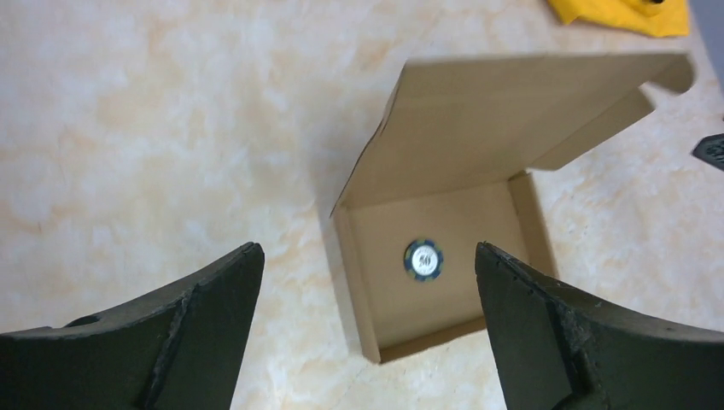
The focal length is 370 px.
If the gripper stays put, must the plain brown corrugated-cardboard box located at (491, 117) move to the right to align with it?
no

Assuming the fingertips can cover 0.4 m in a straight line, is the round poker chip too far for them to reach?
no

Relative to where the plain brown corrugated-cardboard box located at (491, 117) is, is the round poker chip closer to the lens or farther from it?
farther

To get the round poker chip to the plain brown corrugated-cardboard box located at (491, 117), which way does it have to go in the frame: down or up?
up

